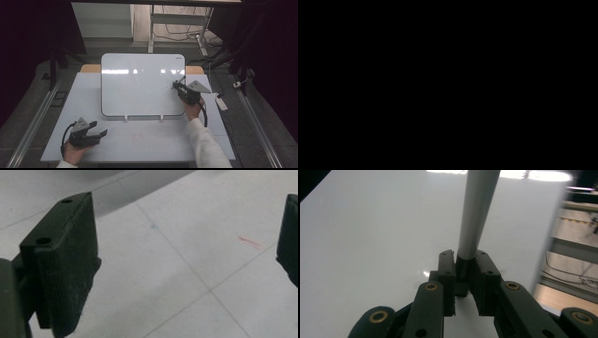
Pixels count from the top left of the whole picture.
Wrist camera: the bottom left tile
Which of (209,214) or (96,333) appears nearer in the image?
(96,333)

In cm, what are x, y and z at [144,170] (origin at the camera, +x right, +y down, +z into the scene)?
(-0.2, -5.7, 19.6)

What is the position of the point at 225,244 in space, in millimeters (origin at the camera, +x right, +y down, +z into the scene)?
(45, -6, 168)

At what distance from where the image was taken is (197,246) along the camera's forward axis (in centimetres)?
16.6

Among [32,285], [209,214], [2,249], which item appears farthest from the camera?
[209,214]

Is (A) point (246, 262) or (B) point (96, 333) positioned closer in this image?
(B) point (96, 333)

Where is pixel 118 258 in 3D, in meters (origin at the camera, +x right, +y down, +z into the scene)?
(-0.016, 0.002, 0.159)

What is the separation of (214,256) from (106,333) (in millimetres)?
72

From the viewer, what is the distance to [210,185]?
0.630ft

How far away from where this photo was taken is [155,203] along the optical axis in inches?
7.11

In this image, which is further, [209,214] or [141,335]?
[209,214]

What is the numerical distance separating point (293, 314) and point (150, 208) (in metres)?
0.101

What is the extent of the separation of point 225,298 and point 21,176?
0.145m

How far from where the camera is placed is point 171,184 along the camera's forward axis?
191mm

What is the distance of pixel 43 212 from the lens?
17.2 centimetres

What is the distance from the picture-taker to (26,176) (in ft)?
0.613

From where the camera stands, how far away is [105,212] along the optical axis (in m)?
0.175

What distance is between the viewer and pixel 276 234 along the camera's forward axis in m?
0.174

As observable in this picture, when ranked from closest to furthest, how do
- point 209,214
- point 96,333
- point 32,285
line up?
point 32,285
point 96,333
point 209,214

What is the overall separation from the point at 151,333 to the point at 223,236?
7.2 cm

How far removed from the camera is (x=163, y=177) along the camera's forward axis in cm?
19.4

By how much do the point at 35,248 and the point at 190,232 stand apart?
4.23 inches

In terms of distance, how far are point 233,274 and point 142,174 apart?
0.090 meters
